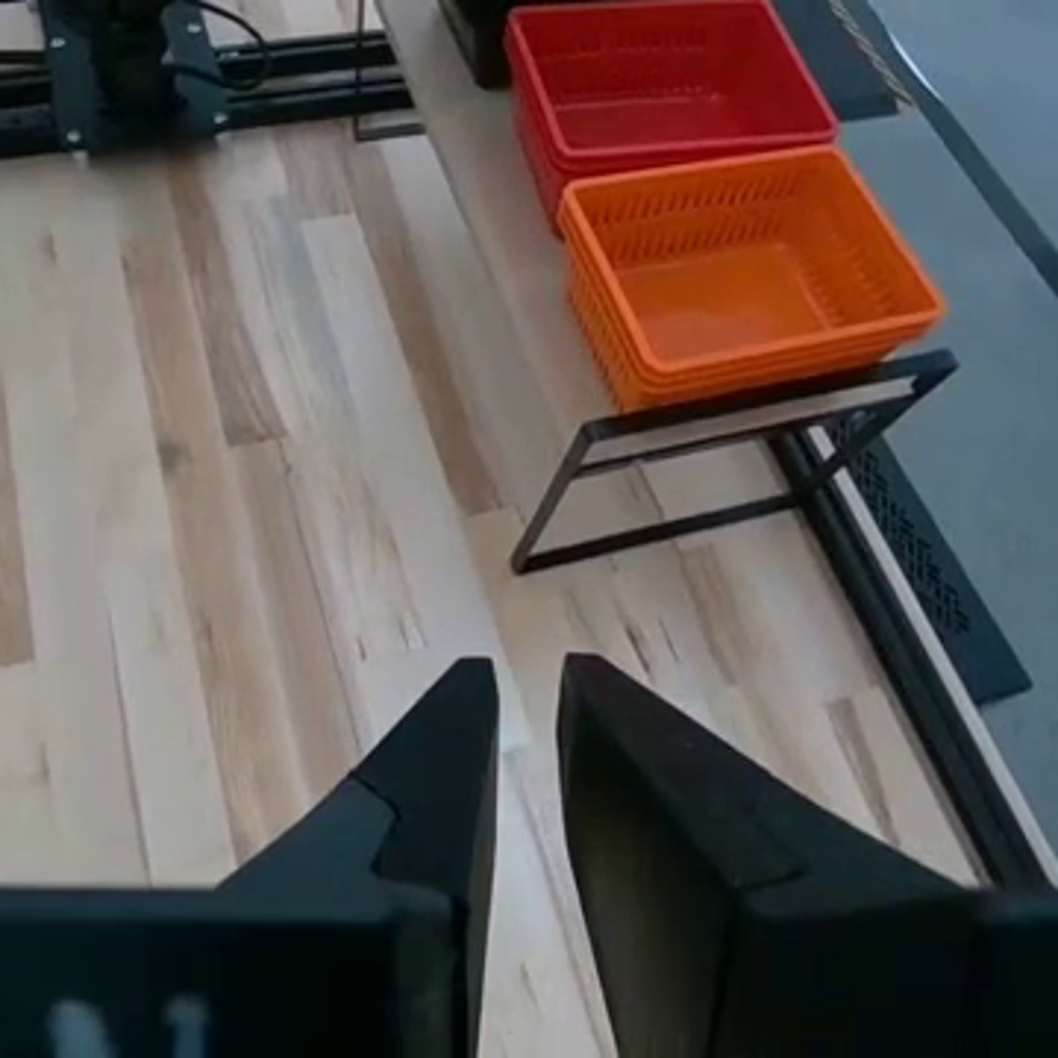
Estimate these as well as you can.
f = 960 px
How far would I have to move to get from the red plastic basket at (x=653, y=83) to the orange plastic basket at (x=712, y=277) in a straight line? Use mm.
approx. 142 mm
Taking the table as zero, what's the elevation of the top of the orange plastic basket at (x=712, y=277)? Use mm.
approx. 219 mm
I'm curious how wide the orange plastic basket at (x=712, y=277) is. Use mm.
approx. 161 mm
